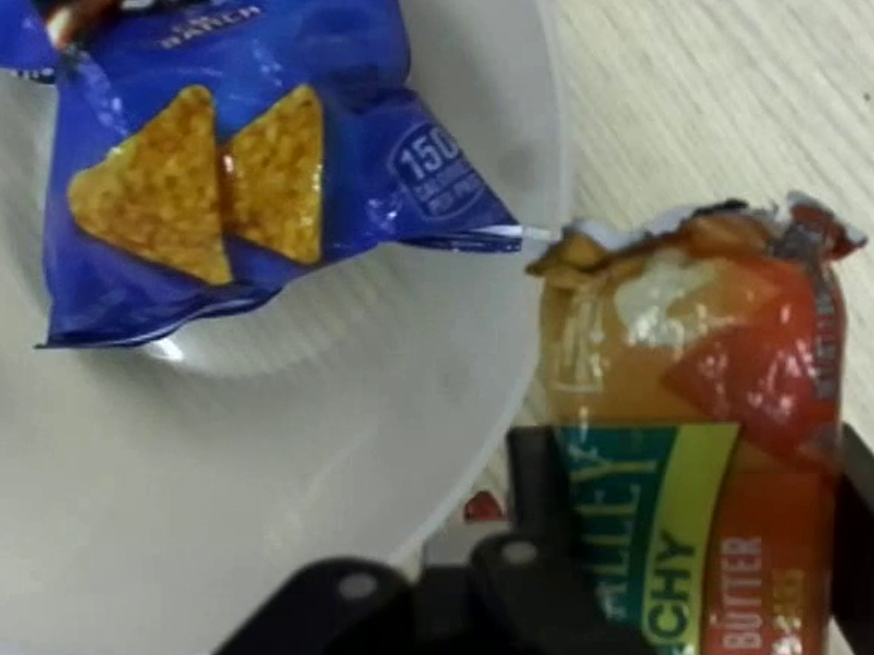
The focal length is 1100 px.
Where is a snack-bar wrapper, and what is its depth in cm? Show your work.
Position in the image: (690, 309)
Edge pixels: (562, 449), (837, 473)
Size in the image = √((837 − 562)² + (473 − 449)²) = 276 px
True size ≈ 3.7 cm
Depth = focal length × true size / size in the image = 1100 × 3.7 / 276 = 14.7 cm
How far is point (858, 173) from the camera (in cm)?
27.4
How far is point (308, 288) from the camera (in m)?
0.295
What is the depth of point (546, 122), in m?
0.274
